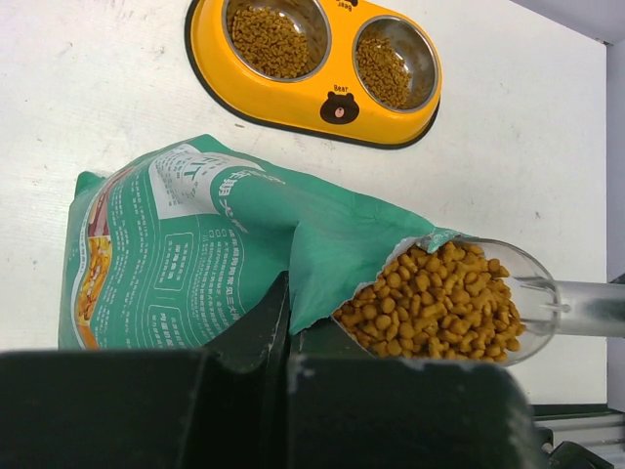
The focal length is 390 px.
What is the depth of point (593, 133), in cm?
73.6
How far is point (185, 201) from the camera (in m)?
0.167
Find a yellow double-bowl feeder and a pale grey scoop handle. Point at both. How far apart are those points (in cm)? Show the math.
Yellow double-bowl feeder: pixel (330, 102), depth ≈ 49.0 cm
Pale grey scoop handle: pixel (593, 307), depth ≈ 17.9 cm
Difference in the image plane ≈ 23.3 cm
Depth difference = 49.0 − 17.9 = 31.1 cm
Total distance = √(difference in the image plane² + depth difference²) = √(23.3² + 31.1²) = 38.9 cm
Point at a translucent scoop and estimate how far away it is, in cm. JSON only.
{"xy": [569, 308], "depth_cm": 17.4}
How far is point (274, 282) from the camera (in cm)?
13.2
